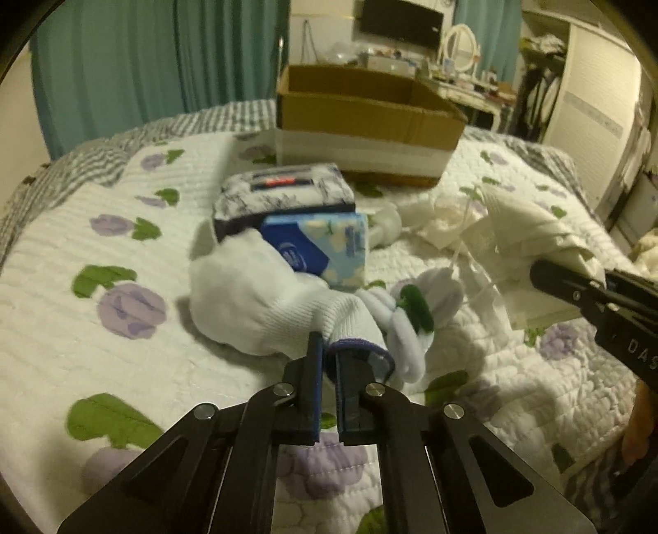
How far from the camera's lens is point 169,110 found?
130.2cm

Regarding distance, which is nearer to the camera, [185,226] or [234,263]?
[234,263]

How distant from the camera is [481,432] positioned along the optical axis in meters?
0.053

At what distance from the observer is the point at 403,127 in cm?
22.4

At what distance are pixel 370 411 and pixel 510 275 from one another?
0.425 ft

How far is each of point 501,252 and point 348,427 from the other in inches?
5.43

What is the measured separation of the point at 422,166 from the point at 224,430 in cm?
31.4

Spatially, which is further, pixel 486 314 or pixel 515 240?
pixel 486 314

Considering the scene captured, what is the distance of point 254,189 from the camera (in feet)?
0.616

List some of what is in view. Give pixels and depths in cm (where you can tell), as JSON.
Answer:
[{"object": "white sock", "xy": [255, 296], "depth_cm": 12.7}, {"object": "green band", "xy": [411, 312]}]

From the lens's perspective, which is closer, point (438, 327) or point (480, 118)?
point (438, 327)

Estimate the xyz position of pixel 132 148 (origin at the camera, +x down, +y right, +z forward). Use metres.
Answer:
(-0.249, -0.376, 0.336)

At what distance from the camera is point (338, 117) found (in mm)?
213

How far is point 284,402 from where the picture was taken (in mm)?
72

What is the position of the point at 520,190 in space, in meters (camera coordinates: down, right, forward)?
(-0.138, 0.313, 0.304)

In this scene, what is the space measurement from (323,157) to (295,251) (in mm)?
139

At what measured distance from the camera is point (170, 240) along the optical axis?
0.193 meters

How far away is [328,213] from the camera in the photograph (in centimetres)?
18.8
